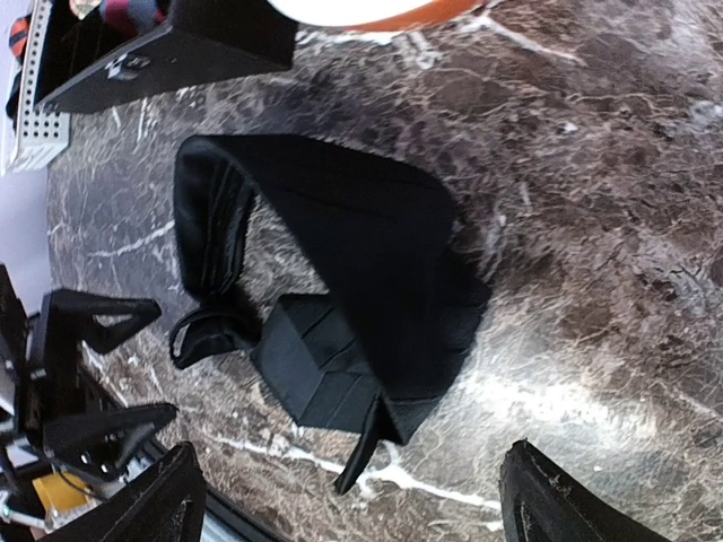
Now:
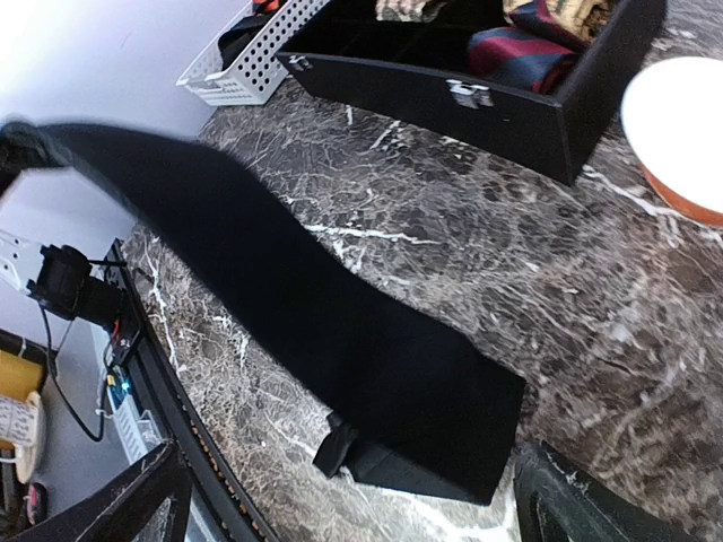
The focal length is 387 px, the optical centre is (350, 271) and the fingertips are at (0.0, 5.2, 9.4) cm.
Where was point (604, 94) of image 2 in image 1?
out of view
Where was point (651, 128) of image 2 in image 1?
out of view
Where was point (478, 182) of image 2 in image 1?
[215, 121]
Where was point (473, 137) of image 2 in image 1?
[188, 81]
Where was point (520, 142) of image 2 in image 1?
[212, 64]
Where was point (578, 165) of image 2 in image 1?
[285, 41]
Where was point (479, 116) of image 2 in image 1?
[160, 71]
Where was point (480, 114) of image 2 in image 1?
[157, 70]
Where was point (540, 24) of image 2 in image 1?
out of view
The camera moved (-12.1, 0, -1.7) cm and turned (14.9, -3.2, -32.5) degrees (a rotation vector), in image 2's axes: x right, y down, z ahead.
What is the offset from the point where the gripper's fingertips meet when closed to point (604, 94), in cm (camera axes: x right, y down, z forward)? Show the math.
Same point in image 1: out of view, so can't triangulate
Depth by eye ≈ 19.8 cm
Right of the camera ≈ 16.7 cm
Down from the camera ≈ -11.7 cm
From the fingertips = (right, down, depth) - fingertips = (16.7, -11.7, 19.8) - (0.0, 5.2, 9.4) = (16.7, -16.9, 10.4) cm
Would closing now pinch that exact spot? no
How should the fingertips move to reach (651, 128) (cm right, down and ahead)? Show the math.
Same point in image 1: out of view, so can't triangulate
Depth by eye ≈ 16.3 cm
Right of the camera ≈ 17.0 cm
Down from the camera ≈ -8.1 cm
From the fingertips = (right, down, depth) - fingertips = (17.0, -8.1, 16.3) - (0.0, 5.2, 9.4) = (17.0, -13.3, 6.9) cm
Would closing now pinch that exact spot? no
